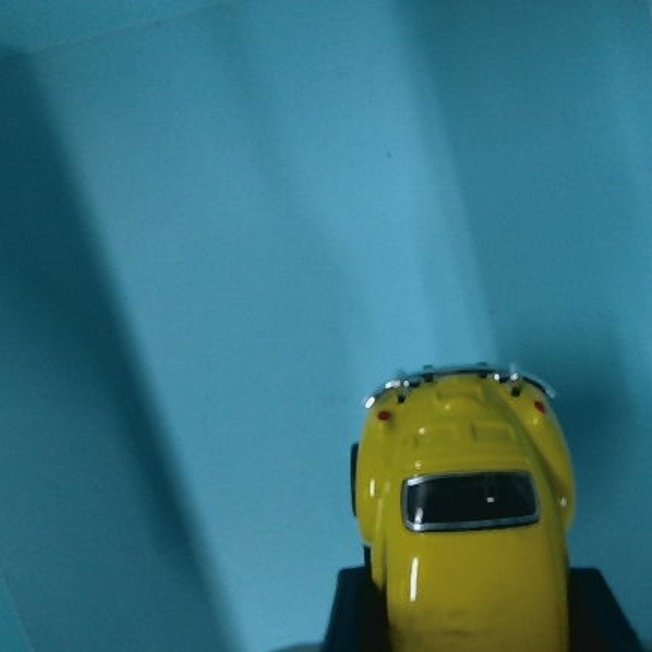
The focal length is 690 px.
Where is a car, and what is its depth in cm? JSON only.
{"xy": [463, 480], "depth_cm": 13.4}
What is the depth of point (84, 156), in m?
0.183
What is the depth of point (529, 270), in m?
0.198
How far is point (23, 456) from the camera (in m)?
0.195
